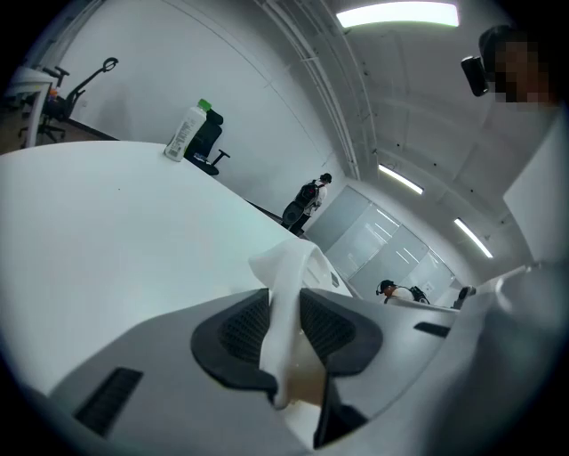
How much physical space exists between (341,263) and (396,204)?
258.6cm

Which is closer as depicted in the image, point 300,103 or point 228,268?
point 228,268

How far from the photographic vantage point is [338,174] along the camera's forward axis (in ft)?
14.385

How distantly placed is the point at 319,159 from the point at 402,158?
7.507 feet

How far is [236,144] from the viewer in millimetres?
2146

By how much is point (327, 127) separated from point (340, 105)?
0.653 metres

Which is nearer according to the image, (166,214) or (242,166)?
(166,214)

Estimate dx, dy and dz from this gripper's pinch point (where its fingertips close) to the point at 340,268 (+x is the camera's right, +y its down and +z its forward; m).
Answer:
(1.761, 1.300, 3.863)

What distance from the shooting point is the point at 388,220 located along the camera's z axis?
3.528 meters

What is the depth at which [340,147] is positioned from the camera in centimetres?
359.9

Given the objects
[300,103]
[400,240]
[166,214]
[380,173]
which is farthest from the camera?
[380,173]

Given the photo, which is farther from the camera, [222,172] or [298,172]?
[298,172]

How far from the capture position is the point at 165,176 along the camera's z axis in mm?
240

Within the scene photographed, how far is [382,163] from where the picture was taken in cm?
363.9

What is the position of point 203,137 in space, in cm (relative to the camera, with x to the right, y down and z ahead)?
(-124.2, -135.4, 164.7)

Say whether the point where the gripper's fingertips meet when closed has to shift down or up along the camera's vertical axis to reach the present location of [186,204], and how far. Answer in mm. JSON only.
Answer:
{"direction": "up", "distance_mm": 97}

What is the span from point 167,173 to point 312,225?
480.0 cm

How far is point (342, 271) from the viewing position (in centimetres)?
390.9

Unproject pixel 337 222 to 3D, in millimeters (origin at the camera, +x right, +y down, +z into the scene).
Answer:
(1815, -130, 4405)

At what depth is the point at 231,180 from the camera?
2582mm

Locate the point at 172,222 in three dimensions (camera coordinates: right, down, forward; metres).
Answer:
(-0.177, -0.006, 0.175)

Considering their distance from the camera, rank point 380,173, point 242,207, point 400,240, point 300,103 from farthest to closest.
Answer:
point 380,173 → point 400,240 → point 300,103 → point 242,207

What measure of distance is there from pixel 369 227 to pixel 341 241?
98.7 cm

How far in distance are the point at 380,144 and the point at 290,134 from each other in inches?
108.03

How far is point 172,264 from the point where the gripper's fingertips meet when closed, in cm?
14.6

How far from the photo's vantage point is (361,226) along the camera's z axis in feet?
12.917

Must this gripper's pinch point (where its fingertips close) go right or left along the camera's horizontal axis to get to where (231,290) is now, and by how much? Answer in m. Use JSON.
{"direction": "left", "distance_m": 0.082}
